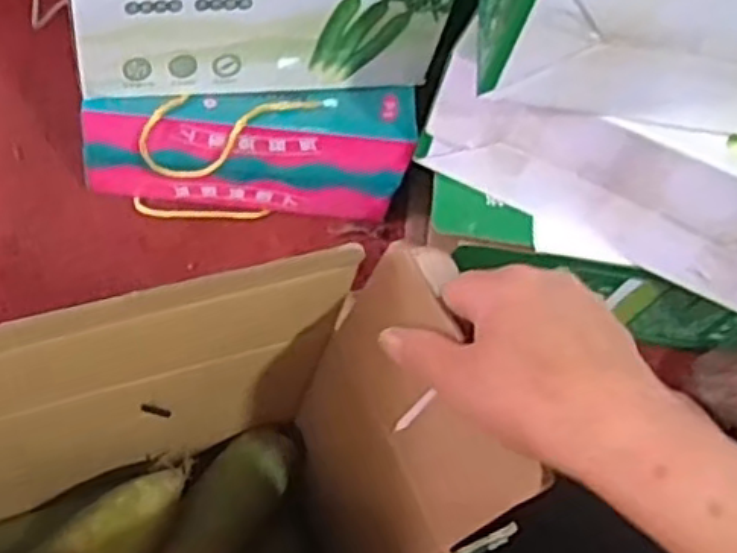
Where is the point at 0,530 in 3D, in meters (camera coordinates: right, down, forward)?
(-0.230, 0.160, 0.495)

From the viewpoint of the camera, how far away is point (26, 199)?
0.91 metres

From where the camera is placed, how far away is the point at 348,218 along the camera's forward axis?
3.190ft

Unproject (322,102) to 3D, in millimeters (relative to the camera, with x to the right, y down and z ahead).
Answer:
(-52, -174, 885)

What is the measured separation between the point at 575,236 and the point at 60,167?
0.55 meters

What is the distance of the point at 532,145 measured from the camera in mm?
804

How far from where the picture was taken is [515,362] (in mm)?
354

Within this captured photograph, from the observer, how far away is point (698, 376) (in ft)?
3.04

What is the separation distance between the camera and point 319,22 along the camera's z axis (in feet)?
2.70

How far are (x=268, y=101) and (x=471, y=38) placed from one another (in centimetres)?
21.7

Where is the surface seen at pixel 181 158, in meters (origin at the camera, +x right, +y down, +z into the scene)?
(-0.196, -0.122, 0.876)

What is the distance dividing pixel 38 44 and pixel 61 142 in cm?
15.1

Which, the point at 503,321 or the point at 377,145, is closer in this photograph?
the point at 503,321

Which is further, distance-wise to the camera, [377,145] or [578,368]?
[377,145]

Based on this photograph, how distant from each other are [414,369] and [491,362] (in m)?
0.05

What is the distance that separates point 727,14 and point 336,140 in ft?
1.13

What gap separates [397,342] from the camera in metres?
0.41

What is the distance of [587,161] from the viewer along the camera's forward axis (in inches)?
31.27

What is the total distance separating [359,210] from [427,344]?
0.58m

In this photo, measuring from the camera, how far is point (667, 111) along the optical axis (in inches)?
30.27
